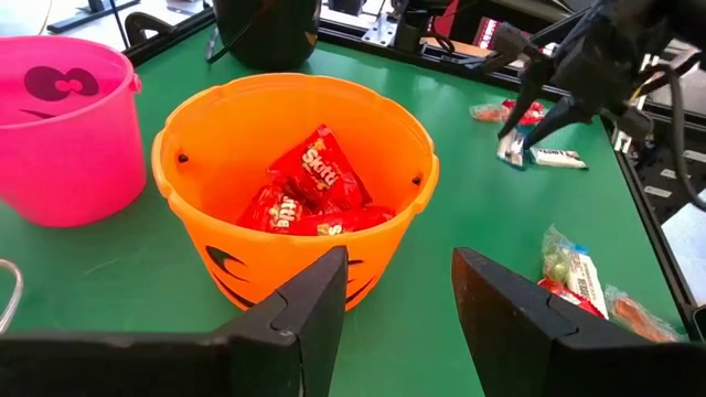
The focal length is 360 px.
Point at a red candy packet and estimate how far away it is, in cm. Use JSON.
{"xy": [276, 210], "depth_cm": 30.7}
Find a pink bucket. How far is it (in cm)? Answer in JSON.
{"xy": [72, 158], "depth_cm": 26.5}
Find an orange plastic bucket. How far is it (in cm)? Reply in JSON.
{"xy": [241, 121], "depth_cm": 27.8}
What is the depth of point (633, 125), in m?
0.34
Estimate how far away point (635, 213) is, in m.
0.44
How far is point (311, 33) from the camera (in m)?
0.54
